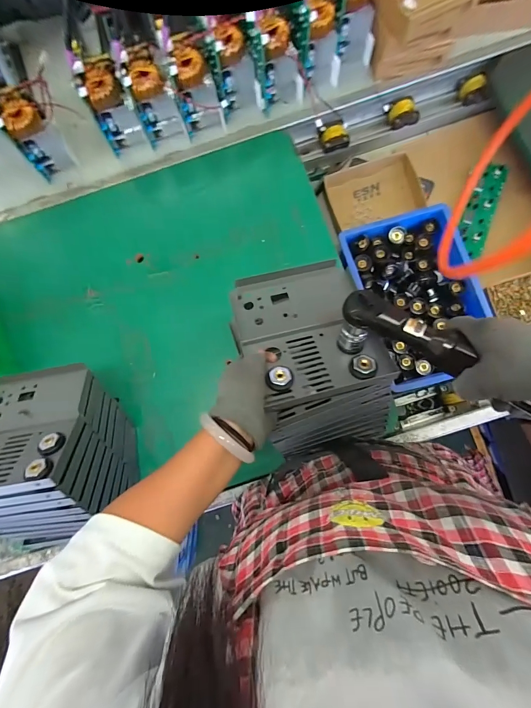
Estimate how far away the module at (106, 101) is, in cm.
58.2
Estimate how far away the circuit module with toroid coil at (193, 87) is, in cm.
58.3
